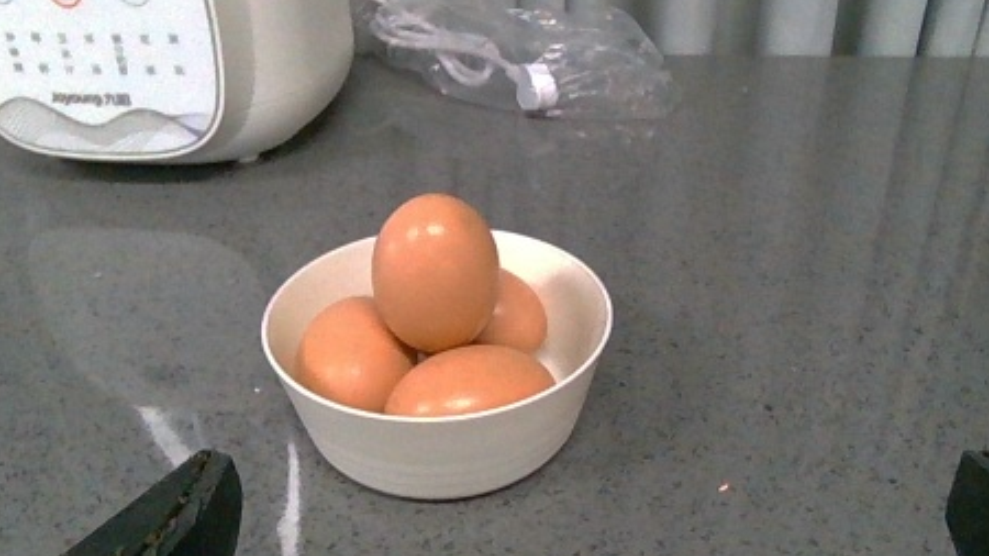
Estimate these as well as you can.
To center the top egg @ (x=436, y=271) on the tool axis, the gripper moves 3.1 cm left and 6.7 cm down.
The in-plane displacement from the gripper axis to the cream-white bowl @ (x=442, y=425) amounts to 2.7 cm left and 9.3 cm down.
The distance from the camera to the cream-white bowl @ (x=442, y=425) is 25.3 cm.
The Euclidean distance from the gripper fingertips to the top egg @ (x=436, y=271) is 18.1 cm.
